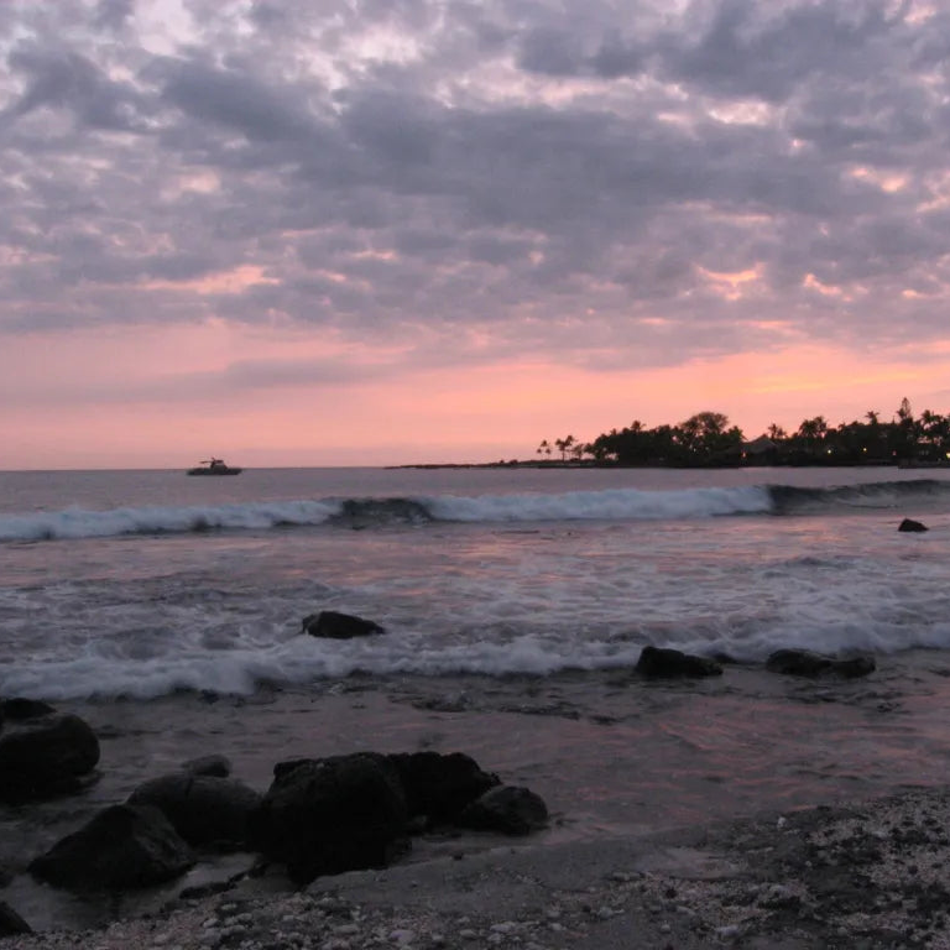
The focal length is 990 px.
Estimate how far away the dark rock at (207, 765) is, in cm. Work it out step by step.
Opposite edges: (182, 766), (231, 766)
Real span ~ 32.8 cm
Apparent span = 231 - 182 = 49 px
Depth = focal length * real span / apparent span = 990 * 32.8 / 49 = 662.7 cm
